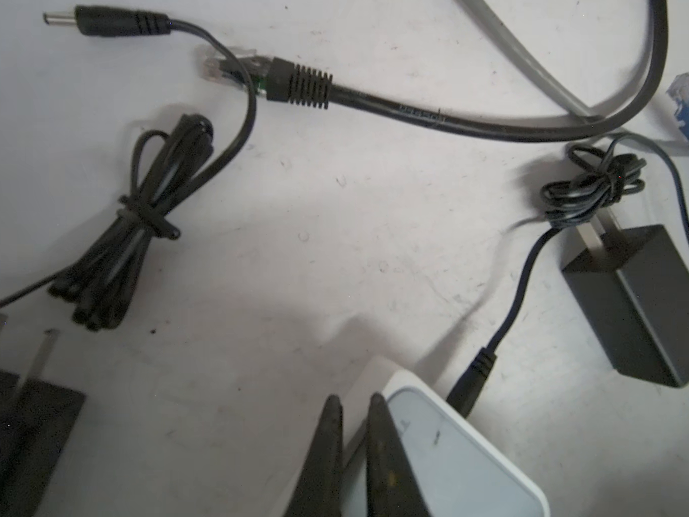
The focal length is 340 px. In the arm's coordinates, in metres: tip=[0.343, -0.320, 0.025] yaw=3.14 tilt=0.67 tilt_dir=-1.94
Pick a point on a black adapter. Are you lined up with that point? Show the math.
Black adapter: at (638, 294)
Spot straight below the gripper: (332, 388)
Offset right in the picture ≈ 0.110 m
Offset up in the picture ≈ 0.027 m
Picture right, in the arm's axes = (cos(yaw), sin(yaw)) = (cos(3.14), sin(3.14)) = (-1.000, 0.002)
Picture up, in the arm's axes = (-sin(yaw), cos(yaw)) = (-0.002, -1.000)
Move = offset right × picture right + offset up × picture up = 0.110 × (-1.000, 0.002) + 0.027 × (-0.002, -1.000) = (-0.110, -0.027) m
Goal = tip + move = (0.343, -0.320) + (-0.110, -0.027) = (0.233, -0.347) m
Distance to move = √((-0.110)² + (-0.027)²) = 0.113 m
Lined up (within 0.02 m)? 0.113 ≥ 0.02, so no
